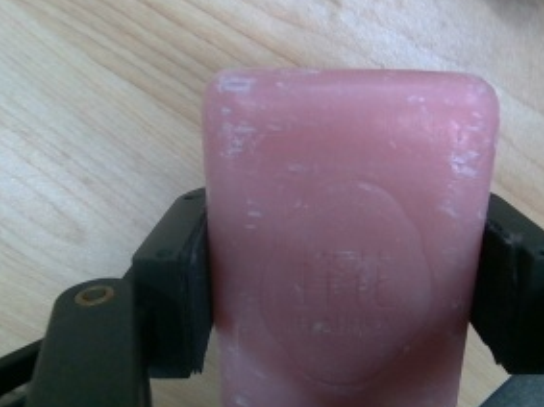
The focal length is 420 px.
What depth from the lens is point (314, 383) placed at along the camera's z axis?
0.085 metres

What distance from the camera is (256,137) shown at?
0.238 ft

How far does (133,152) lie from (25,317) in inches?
2.65

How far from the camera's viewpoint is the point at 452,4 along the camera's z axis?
10.8cm

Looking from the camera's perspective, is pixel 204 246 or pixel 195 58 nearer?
pixel 204 246

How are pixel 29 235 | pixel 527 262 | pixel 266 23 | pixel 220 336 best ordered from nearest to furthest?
pixel 527 262, pixel 220 336, pixel 266 23, pixel 29 235

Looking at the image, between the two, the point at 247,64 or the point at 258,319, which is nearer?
the point at 258,319

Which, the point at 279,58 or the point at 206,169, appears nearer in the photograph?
the point at 206,169

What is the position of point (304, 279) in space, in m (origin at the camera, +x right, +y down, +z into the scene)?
(0.006, 0.014, 0.079)

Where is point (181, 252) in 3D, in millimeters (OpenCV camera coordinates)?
(-15, 8, 73)

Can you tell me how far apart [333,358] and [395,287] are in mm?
19

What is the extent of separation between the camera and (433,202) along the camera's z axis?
0.072m

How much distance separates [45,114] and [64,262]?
45 mm

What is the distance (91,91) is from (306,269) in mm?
81

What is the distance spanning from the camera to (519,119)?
11.7cm

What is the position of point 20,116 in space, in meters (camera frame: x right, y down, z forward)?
(-0.069, -0.024, 0.122)

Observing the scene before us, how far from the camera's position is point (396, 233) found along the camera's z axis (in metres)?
0.074

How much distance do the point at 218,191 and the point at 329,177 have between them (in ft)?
0.068

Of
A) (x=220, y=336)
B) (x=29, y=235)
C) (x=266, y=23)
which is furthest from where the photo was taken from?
(x=29, y=235)

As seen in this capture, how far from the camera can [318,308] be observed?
0.262 ft

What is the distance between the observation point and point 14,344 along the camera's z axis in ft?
0.476

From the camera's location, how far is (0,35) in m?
0.115
